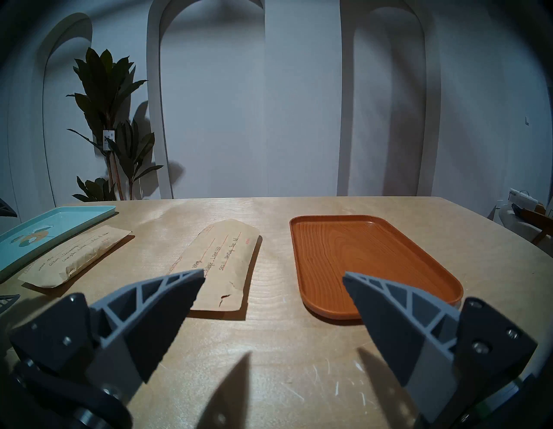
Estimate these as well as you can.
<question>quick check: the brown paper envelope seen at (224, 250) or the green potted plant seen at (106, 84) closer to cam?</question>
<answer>brown paper envelope</answer>
